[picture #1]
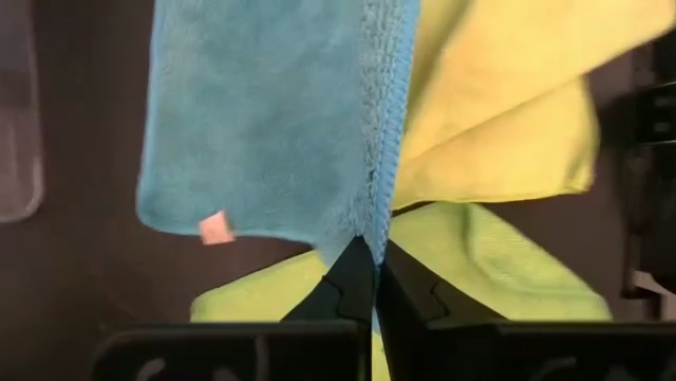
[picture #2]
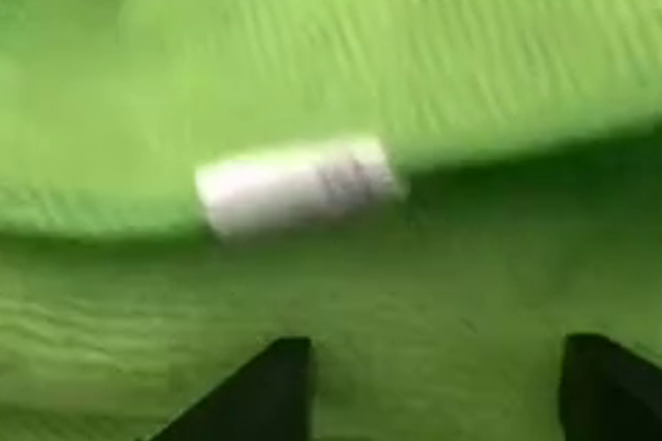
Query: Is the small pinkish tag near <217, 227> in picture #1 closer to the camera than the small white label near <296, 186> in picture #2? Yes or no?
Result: No
